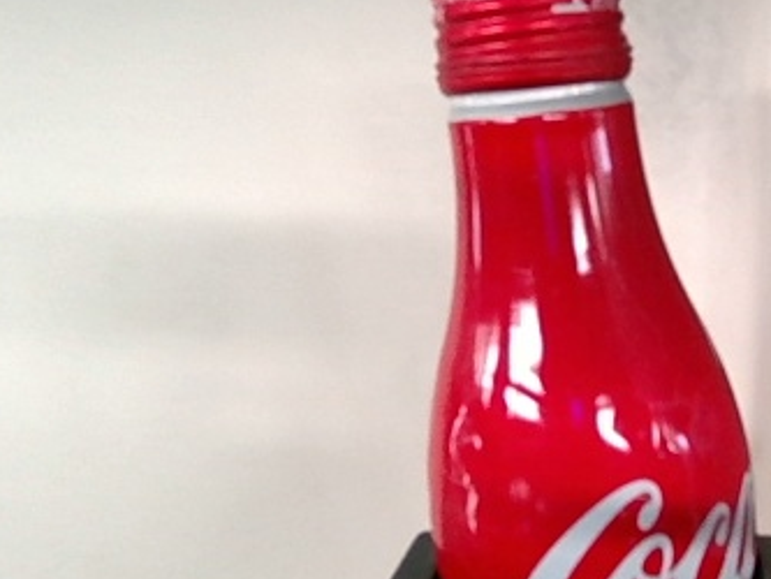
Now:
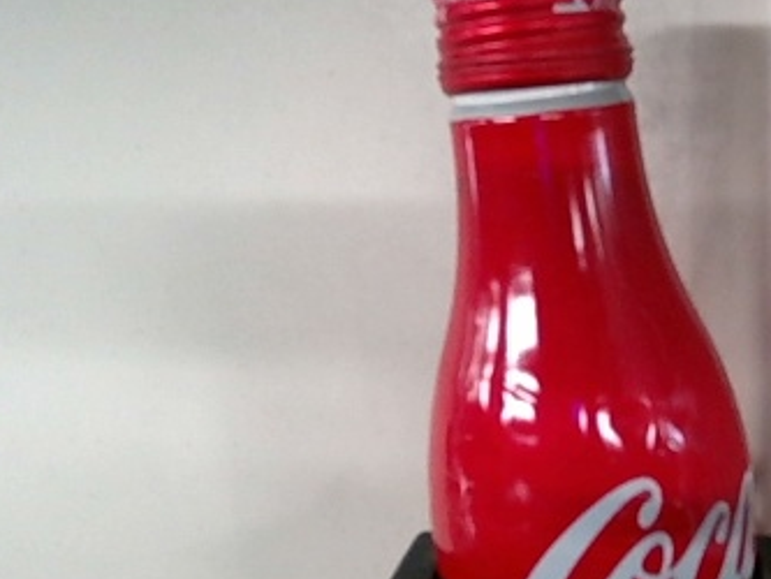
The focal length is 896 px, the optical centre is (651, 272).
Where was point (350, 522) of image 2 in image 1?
[410, 404]
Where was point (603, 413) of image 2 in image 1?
moved
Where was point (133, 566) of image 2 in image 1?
[217, 444]
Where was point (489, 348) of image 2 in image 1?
moved
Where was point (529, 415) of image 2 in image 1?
moved
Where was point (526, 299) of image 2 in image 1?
moved
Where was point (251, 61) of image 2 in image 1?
[339, 19]
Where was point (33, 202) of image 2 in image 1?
[141, 133]
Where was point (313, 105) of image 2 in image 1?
[391, 57]
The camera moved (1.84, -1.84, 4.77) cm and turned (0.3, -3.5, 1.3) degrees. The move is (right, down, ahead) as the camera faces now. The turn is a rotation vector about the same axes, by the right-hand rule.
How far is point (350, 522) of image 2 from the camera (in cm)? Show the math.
In image 1: (410, 404)
Lens distortion: small
With the camera's turn undone = (410, 404) rotated by (-0.3, 3.5, -1.3) degrees = (471, 412)
Parallax in x = 471 - 350 = 121 px
Pixels from centre = 471 - 651 = -180 px
Depth = (focal length * move right - pixels from centre * move ahead) / parallax = (896 * 1.84 - (-180) * 4.77) / 121 = (1648.64 - (-858.6)) / 121 = 2507.24 / 121 = 20.7 cm
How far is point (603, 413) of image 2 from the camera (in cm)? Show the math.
In image 1: it moved, so can't triangulate
Depth: about 11.2 cm
